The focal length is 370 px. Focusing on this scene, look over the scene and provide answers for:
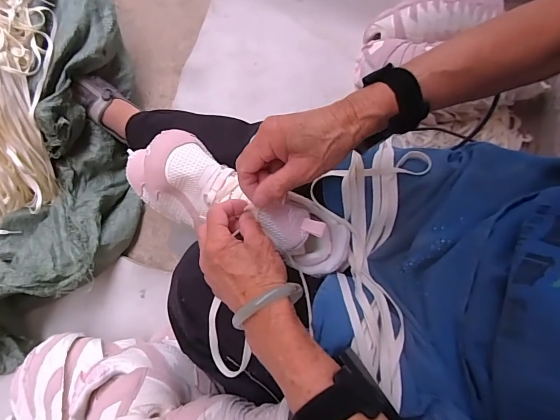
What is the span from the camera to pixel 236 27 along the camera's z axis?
937 millimetres

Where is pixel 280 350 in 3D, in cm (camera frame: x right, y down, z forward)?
(-0.2, 10.5, 28.7)

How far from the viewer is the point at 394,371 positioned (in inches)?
14.33

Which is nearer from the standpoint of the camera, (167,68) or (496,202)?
(496,202)

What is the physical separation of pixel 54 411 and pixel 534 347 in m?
0.545

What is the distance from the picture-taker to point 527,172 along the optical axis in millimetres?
453

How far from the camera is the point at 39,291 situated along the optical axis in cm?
54.3

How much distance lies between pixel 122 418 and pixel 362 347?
261mm

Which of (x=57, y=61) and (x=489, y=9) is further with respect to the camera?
(x=489, y=9)

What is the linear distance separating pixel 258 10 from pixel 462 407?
94.4cm

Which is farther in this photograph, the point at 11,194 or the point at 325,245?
the point at 11,194

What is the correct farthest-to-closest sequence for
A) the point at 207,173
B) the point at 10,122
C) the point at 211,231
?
the point at 10,122 > the point at 207,173 > the point at 211,231

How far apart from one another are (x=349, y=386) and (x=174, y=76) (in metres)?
0.795

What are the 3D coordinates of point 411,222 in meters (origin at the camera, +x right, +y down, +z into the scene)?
(0.141, 0.013, 0.445)

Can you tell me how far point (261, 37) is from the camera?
0.945 m

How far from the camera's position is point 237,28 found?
936mm

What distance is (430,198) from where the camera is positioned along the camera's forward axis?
43.9cm

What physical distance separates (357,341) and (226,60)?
75.4 centimetres

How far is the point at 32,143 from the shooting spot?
0.599 metres

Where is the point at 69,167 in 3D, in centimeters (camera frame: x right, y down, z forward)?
(-40.8, -8.2, 66.5)

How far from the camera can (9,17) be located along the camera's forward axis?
0.554 metres

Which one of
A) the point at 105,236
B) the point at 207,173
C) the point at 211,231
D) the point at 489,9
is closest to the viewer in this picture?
the point at 211,231

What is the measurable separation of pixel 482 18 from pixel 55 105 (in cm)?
89.6
